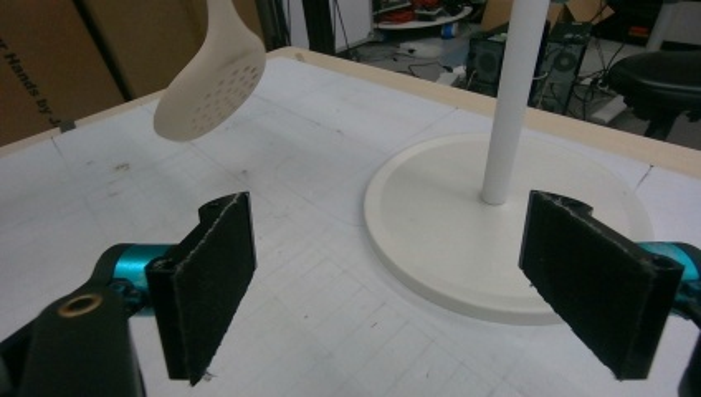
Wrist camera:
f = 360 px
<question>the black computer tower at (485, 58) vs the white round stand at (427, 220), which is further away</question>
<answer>The black computer tower</answer>
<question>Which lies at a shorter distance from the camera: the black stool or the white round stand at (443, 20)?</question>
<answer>The black stool</answer>
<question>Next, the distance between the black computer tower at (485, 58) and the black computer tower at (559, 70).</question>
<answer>Roughly 30.9cm</answer>
